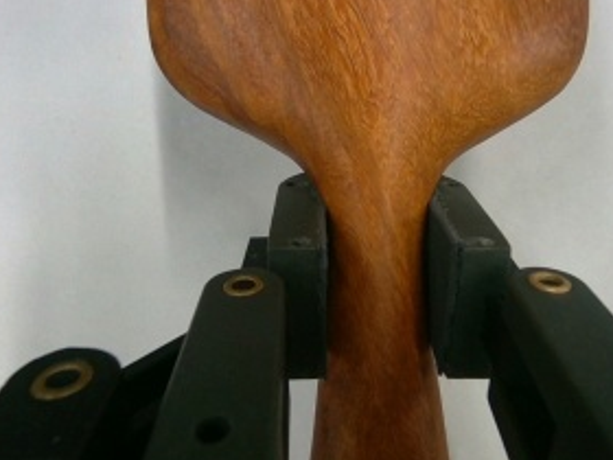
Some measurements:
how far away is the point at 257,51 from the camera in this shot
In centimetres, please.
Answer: 7.6 cm
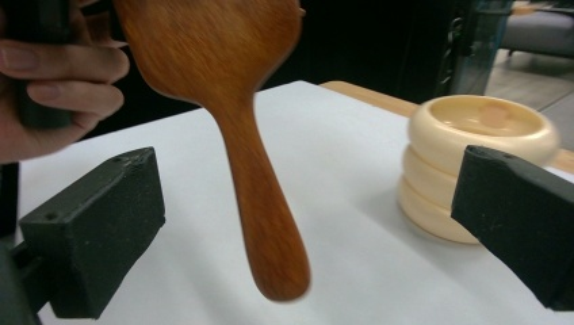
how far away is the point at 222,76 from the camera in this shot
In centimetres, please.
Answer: 11.6 cm
